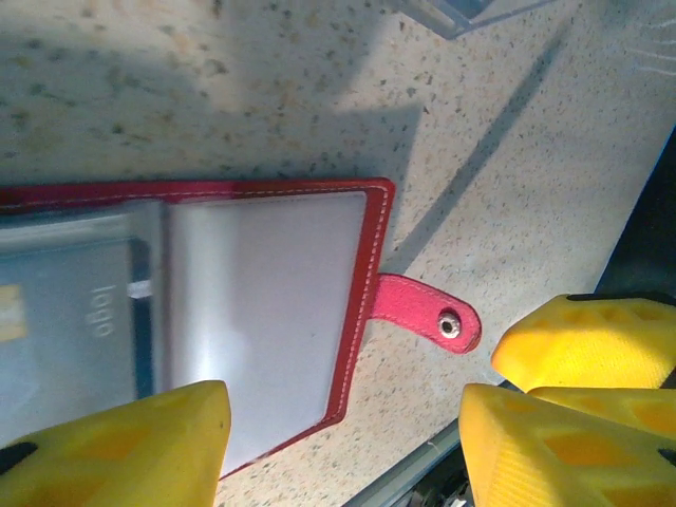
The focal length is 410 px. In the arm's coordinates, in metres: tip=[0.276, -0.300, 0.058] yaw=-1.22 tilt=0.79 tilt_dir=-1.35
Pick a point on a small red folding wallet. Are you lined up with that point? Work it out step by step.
Small red folding wallet: pixel (268, 284)
Spot straight below the gripper: (246, 320)
Offset right in the picture ≈ 0.008 m
Offset up in the picture ≈ 0.009 m
Picture right, in the arm's axes = (cos(yaw), sin(yaw)) = (cos(-1.22), sin(-1.22)) = (0.344, -0.939)
Picture up, in the arm's axes = (-sin(yaw), cos(yaw)) = (0.939, 0.344)
Move = offset right * picture right + offset up * picture up = 0.008 * (0.344, -0.939) + 0.009 * (0.939, 0.344) = (0.011, -0.004) m
Goal = tip + move = (0.276, -0.300) + (0.011, -0.004) = (0.287, -0.304) m
Length of the move = sqrt(0.011^2 + (-0.004)^2) = 0.012 m
Lined up (within 0.02 m)? 0.012 < 0.02, so yes
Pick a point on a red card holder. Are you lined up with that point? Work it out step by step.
Red card holder: pixel (399, 300)
Spot straight below the gripper: (246, 320)
Offset right in the picture ≈ 0.066 m
Offset up in the picture ≈ -0.026 m, ignoring height (the point only appears above the landing spot because of the viewpoint)
Picture right, in the arm's axes = (cos(yaw), sin(yaw)) = (cos(-1.22), sin(-1.22)) = (0.344, -0.939)
Picture up, in the arm's axes = (-sin(yaw), cos(yaw)) = (0.939, 0.344)
Move = offset right * picture right + offset up * picture up = 0.066 * (0.344, -0.939) + (-0.026) * (0.939, 0.344) = (-0.002, -0.071) m
Goal = tip + move = (0.276, -0.300) + (-0.002, -0.071) = (0.274, -0.371) m
Length of the move = sqrt((-0.002)^2 + (-0.071)^2) = 0.071 m
Lined up (within 0.02 m)? 0.071 >= 0.02, so no
